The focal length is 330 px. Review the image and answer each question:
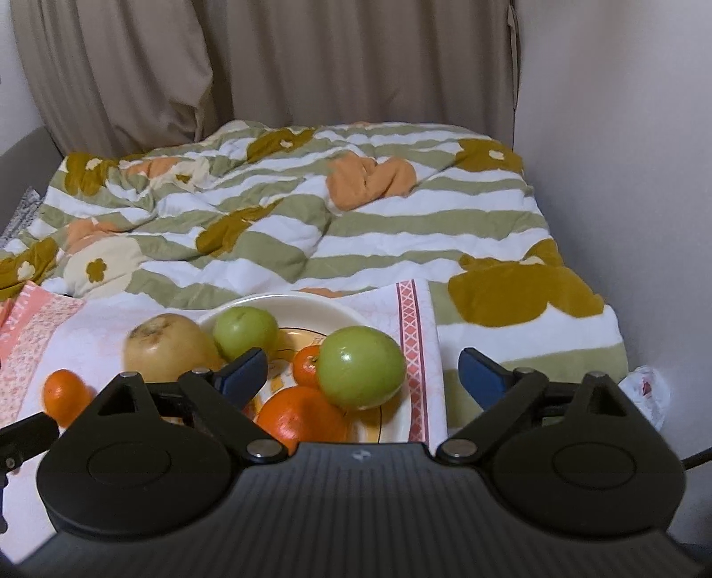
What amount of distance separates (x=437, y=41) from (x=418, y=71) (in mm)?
145

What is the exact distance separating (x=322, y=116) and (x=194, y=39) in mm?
607

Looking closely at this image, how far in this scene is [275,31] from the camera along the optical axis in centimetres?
95.2

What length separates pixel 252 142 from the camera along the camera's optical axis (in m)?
1.008

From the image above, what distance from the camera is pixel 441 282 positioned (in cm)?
47.6

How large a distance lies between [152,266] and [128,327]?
1.338 ft

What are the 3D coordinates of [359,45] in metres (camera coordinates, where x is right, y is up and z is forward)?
(-0.004, 0.813, 0.980)

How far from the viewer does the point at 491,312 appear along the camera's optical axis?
40.5 centimetres

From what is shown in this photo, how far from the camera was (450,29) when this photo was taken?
3.024ft

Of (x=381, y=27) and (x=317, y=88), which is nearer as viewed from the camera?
(x=381, y=27)

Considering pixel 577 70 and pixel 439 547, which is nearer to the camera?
pixel 439 547

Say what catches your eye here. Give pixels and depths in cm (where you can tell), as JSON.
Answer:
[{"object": "small tangerine", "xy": [307, 365]}, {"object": "cream plate", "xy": [307, 306], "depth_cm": 26.8}, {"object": "large yellow-red apple", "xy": [167, 349], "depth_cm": 17.6}, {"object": "loose orange", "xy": [65, 395]}]

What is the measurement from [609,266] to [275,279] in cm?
71.0

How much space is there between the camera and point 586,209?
0.671 meters

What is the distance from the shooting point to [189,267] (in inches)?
25.60

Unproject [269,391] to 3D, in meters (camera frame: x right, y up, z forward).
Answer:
(-0.070, -0.091, 0.239)

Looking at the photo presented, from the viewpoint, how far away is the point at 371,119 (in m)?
1.199
